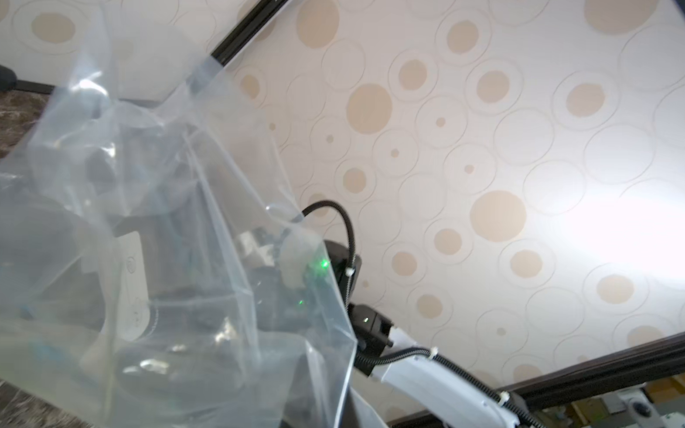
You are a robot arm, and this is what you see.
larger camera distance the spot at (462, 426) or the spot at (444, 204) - The spot at (444, 204).
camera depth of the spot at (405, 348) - 0.414 m.
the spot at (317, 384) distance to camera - 0.080 m.
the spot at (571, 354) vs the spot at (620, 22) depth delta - 0.138 m.
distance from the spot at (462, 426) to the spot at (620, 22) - 0.679 m.
